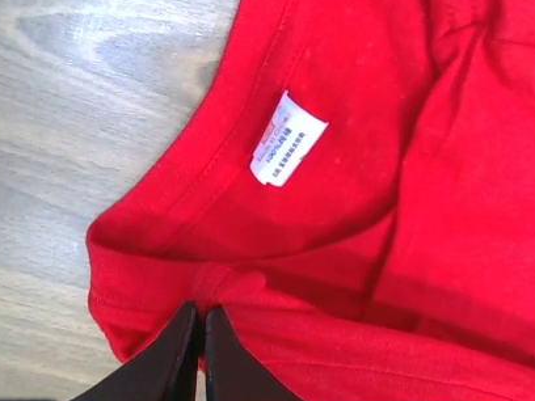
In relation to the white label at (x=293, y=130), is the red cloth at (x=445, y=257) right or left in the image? right
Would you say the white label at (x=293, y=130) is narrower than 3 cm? yes
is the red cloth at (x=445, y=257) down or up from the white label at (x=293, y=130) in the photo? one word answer down
